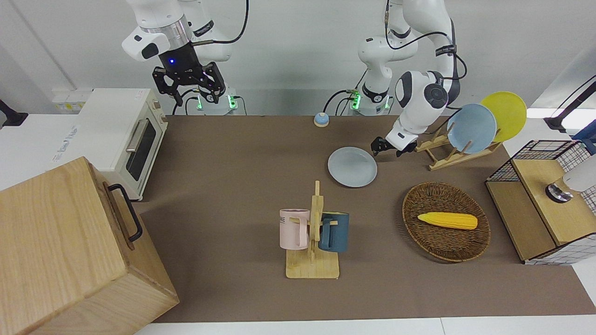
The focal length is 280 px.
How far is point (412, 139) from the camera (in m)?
0.87
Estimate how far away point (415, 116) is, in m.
0.81
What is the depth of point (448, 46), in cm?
83.2
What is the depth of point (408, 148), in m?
1.03
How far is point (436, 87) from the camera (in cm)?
76.4
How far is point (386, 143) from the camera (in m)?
0.97
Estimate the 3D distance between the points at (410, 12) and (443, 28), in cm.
10.5
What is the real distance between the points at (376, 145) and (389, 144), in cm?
4.1
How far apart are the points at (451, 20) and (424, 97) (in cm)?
26.7
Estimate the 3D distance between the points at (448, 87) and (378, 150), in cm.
29.2
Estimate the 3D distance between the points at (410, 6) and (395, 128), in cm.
34.6
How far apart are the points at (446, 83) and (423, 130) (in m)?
0.15
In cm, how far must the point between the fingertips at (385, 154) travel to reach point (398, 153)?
4.5
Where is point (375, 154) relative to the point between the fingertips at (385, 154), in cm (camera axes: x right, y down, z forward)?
-4.5, -0.1, -2.4
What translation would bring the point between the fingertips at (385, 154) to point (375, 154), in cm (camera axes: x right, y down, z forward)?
-4.5, 0.1, -2.4
